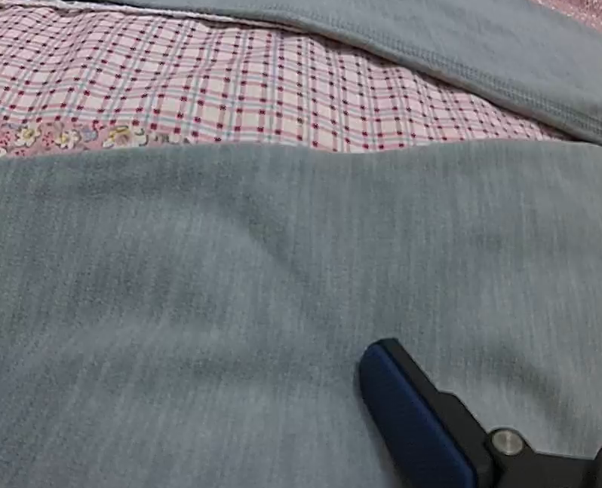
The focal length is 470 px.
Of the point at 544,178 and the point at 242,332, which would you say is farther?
the point at 544,178

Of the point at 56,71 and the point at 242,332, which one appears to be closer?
the point at 242,332

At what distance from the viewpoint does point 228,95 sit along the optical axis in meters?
0.15

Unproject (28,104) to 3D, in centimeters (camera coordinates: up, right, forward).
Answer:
(4.6, -8.8, 12.9)

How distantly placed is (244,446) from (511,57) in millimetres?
233

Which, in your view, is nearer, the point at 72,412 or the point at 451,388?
the point at 72,412

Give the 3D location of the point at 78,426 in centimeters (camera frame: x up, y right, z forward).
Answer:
(-3.5, -3.9, 7.5)

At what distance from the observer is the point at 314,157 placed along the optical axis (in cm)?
13.1

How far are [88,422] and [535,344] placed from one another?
0.10 m

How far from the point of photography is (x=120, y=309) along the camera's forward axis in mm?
91

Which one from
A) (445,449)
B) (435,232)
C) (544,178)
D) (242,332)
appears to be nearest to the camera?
(445,449)

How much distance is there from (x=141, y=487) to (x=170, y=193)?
71 mm

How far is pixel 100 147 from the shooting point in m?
0.12

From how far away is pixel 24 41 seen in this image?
0.493 ft

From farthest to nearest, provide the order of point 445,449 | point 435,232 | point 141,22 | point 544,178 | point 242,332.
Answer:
point 141,22
point 544,178
point 435,232
point 242,332
point 445,449

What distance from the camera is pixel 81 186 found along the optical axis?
0.361 ft

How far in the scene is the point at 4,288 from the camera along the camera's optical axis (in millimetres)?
89

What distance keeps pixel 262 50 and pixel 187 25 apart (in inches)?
1.41

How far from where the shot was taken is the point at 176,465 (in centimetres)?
7.4

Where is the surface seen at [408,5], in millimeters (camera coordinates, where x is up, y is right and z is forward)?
(134, 71, 242)

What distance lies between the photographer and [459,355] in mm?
103

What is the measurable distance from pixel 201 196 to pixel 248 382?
5.0cm

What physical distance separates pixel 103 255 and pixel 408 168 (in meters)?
0.09
